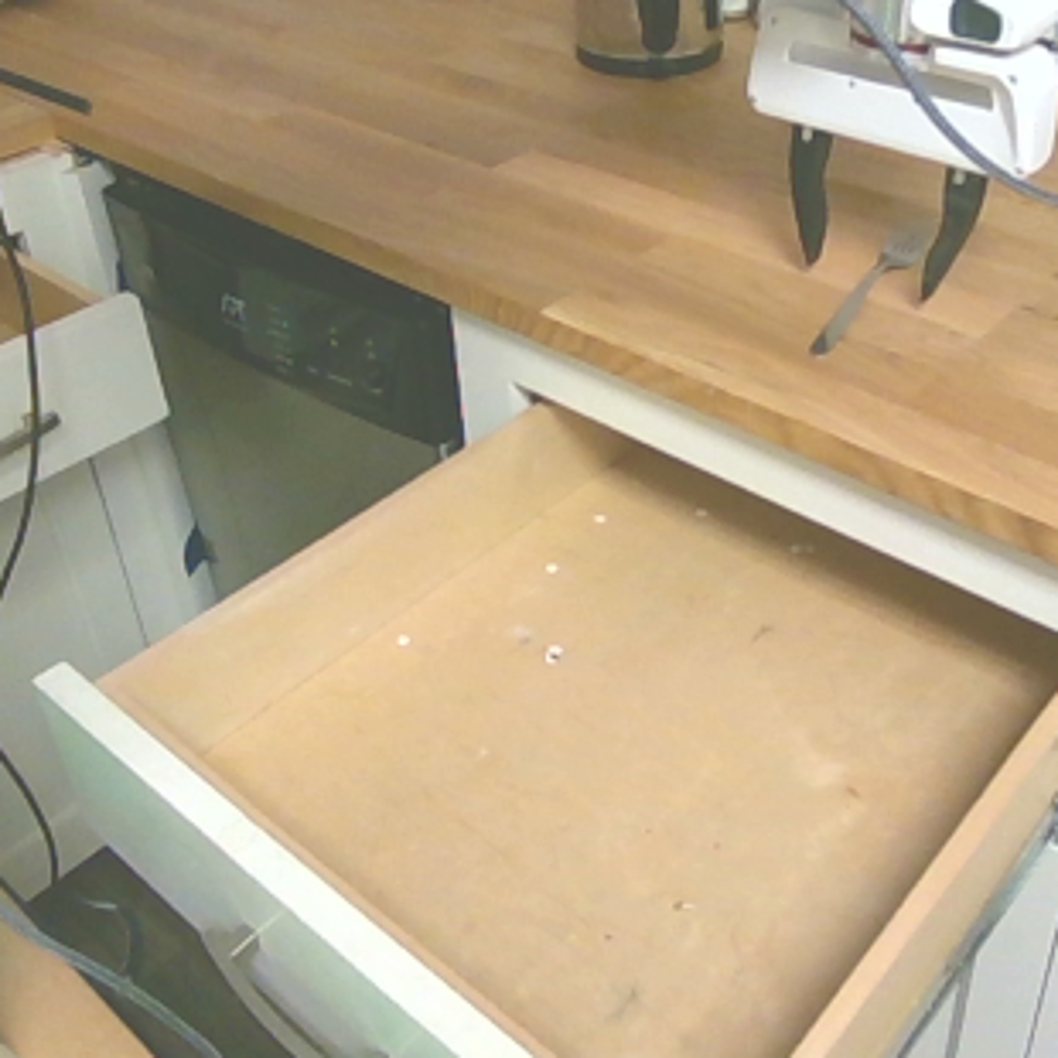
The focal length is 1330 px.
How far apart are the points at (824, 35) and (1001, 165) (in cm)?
13.6
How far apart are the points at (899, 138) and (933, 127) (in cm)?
2.4
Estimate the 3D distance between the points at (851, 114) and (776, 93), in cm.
5.6
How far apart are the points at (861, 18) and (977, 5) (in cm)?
6.8
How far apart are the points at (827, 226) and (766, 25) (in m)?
0.141
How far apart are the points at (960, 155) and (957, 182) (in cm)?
2.2
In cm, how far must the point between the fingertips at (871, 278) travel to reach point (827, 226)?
4.6
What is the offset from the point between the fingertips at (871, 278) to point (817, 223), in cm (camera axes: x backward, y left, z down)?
0.2, 3.6, -3.6
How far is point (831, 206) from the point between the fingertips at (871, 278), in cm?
5.5
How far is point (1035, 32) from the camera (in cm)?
73.7
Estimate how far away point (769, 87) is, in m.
0.856
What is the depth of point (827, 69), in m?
0.825
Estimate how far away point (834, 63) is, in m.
0.823
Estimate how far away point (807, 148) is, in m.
0.865
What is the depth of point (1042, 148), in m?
0.768
